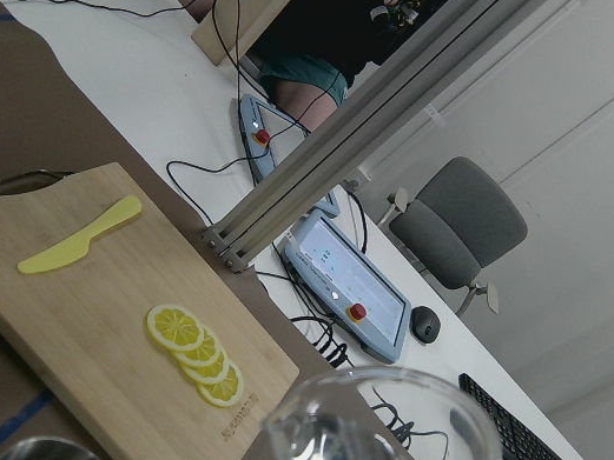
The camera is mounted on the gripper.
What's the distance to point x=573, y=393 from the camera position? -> Roughly 237.2 cm from the viewpoint.
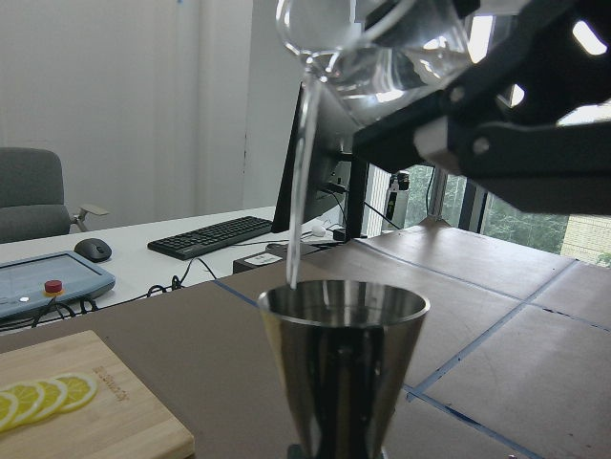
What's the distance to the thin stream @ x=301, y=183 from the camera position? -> Roughly 21.0 cm from the viewpoint.
